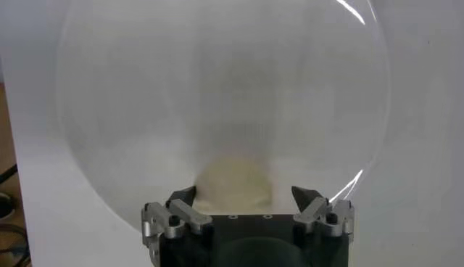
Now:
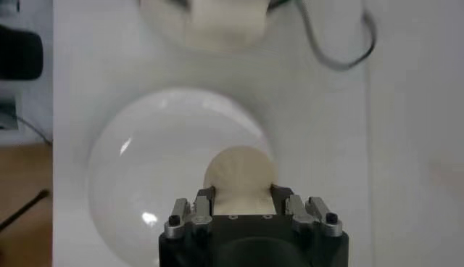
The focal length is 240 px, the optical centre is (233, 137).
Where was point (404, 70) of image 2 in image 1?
out of view
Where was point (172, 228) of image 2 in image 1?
on the gripper
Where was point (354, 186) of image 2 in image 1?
out of view
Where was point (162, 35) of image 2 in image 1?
out of view
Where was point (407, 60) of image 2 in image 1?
out of view
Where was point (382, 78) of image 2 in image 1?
out of view
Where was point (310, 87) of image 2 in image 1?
out of view
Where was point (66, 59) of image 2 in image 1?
out of view
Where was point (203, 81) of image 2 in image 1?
out of view
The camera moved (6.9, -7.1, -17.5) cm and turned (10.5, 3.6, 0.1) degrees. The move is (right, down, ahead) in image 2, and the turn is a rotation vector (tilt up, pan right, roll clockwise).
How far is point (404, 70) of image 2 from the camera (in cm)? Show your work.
In image 1: out of view, so can't triangulate
Depth ≈ 52.7 cm
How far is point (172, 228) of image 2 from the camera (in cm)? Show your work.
In image 1: it moves with the camera, so can't triangulate
Depth ≈ 14.0 cm
